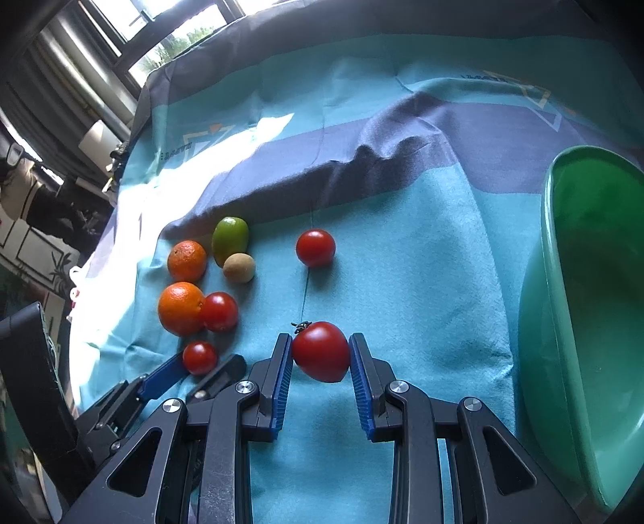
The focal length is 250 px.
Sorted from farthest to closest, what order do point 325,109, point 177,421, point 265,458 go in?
point 325,109, point 265,458, point 177,421

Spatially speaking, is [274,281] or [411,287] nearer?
[411,287]

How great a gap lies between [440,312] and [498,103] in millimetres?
304

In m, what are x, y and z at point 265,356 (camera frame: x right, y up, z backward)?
(-0.038, -0.055, -0.162)

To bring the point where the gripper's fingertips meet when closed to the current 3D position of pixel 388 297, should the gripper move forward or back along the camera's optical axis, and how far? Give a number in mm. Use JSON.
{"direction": "forward", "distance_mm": 26}

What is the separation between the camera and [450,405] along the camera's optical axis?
7.0cm

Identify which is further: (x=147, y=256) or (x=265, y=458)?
(x=147, y=256)

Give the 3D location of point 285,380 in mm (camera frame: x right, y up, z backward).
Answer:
(-14, -41, -90)

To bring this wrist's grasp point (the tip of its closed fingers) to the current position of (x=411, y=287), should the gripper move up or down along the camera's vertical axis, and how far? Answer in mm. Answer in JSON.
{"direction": "up", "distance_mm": 30}

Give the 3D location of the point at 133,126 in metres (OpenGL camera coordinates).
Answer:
(-0.493, 0.391, -0.418)

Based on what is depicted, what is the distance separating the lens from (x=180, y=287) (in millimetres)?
179

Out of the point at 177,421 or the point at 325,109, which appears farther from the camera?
the point at 325,109

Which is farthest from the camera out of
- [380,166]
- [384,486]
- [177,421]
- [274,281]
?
[274,281]

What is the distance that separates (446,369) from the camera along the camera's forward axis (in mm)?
114

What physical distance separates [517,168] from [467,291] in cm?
15.7

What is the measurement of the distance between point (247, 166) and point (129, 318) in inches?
9.66

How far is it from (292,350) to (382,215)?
0.389 ft

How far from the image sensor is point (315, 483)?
11.1cm

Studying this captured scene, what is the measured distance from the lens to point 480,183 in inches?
6.49

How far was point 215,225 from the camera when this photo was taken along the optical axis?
225mm

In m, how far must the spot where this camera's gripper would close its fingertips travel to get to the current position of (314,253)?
0.07

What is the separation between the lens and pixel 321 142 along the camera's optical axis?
0.839 feet

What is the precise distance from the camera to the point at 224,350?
0.583ft

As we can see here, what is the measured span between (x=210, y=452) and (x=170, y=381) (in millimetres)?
142

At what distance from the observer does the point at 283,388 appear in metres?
0.09

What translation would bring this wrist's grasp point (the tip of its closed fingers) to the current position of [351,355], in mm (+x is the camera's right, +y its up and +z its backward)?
(13, 0, 19)

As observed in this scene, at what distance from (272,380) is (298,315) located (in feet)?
0.30
